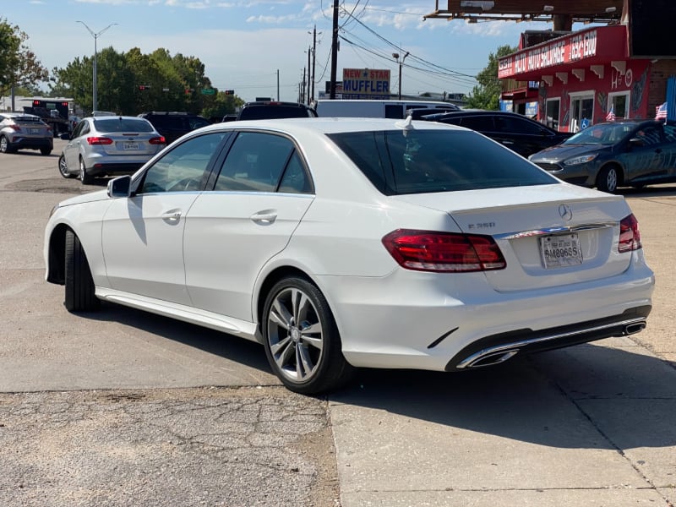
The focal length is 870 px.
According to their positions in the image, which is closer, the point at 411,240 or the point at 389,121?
the point at 411,240

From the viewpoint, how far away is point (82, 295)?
23.5 ft

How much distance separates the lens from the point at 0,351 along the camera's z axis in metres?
6.14

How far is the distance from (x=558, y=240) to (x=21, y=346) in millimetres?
3850

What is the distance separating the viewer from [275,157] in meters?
5.56

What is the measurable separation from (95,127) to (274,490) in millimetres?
17404

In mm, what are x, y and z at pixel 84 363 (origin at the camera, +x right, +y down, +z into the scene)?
(-1700, 738, 5855)

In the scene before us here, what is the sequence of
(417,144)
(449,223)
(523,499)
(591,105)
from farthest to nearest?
(591,105)
(417,144)
(449,223)
(523,499)

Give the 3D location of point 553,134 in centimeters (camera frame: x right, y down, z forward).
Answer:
(532, -294, 2164)

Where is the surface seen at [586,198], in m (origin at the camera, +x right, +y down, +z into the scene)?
(1.40, -0.31, 4.93)

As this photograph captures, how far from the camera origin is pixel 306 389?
5105 mm

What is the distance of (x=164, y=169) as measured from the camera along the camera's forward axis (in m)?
6.39

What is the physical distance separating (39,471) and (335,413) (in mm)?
1596

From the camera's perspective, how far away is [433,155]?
5.40 meters

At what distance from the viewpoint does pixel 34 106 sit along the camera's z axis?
7319 centimetres

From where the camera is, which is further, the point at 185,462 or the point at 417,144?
the point at 417,144

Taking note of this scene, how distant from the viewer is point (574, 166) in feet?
55.6

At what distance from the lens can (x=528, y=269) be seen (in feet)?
15.2

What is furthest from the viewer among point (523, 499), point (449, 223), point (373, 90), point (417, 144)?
point (373, 90)

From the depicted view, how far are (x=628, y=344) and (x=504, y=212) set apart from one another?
2.26 m

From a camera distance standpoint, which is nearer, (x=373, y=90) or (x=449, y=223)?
(x=449, y=223)

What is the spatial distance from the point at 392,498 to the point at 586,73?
27.9m

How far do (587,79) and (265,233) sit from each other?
26.6 m
